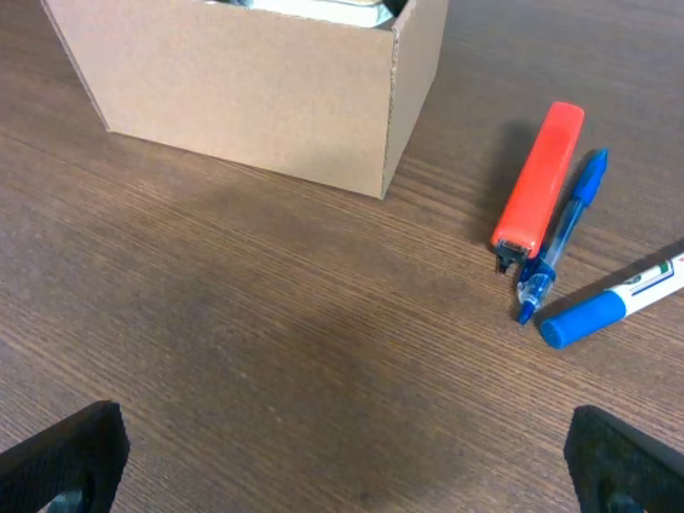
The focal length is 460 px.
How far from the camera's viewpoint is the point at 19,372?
0.694 ft

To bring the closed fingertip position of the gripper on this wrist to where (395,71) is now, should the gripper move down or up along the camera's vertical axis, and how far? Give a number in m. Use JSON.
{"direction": "up", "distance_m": 0.115}

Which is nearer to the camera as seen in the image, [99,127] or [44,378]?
[44,378]

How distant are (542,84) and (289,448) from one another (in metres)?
0.305

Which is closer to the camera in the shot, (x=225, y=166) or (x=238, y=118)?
(x=238, y=118)

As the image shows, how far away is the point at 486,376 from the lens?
0.209m

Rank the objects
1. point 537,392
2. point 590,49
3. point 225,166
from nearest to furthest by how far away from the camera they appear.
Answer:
point 537,392, point 225,166, point 590,49

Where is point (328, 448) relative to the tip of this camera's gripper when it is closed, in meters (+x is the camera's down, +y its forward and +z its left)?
(0.045, 0.097, 0.007)

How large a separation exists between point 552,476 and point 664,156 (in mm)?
226

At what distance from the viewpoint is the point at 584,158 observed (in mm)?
292

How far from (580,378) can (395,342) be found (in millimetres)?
85

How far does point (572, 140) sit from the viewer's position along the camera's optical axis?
0.245 metres

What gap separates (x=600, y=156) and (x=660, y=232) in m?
0.057

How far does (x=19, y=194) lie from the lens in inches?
10.92

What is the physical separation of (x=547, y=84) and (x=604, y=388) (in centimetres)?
23.2

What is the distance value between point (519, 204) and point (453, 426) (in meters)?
0.111

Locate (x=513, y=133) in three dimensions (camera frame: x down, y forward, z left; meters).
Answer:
(-0.082, 0.306, -0.115)

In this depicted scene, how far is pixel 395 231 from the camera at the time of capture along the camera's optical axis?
10.17 inches

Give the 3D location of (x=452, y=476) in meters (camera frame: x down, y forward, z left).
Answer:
(0.088, 0.184, -0.044)

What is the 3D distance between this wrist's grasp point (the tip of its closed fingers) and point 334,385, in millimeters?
115

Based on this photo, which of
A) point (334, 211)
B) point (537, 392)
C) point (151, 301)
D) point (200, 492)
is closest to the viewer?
point (200, 492)

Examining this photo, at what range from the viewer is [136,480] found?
0.185 metres

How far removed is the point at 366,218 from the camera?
0.263 meters

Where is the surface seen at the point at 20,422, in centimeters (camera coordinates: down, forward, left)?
(7.1, 19.8, 13.8)

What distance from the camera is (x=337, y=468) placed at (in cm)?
18.7

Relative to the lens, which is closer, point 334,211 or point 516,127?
point 334,211

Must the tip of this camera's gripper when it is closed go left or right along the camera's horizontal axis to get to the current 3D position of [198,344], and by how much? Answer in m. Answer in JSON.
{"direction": "left", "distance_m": 0.069}
